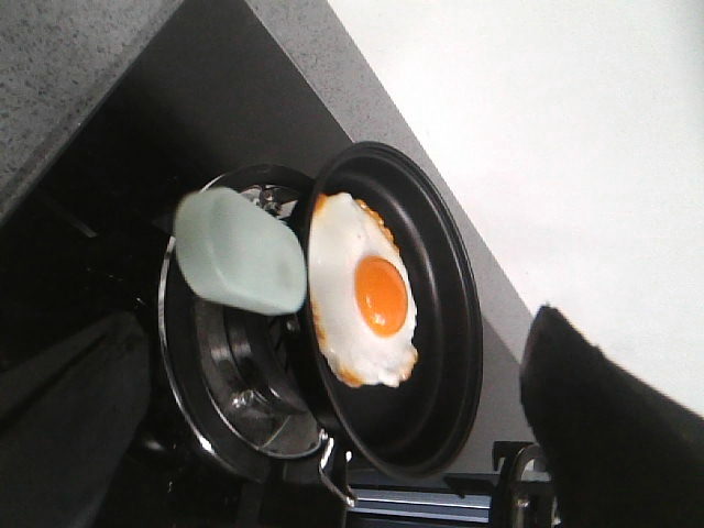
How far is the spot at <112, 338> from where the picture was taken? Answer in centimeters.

About 8.7 cm.

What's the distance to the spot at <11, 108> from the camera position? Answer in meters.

The depth is 0.220 m.

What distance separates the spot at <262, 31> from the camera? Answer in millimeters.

It's 366 mm away.

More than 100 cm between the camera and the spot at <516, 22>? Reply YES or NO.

NO

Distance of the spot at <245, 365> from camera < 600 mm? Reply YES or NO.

YES

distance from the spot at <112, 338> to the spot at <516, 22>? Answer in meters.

Straight line: 0.418 m.

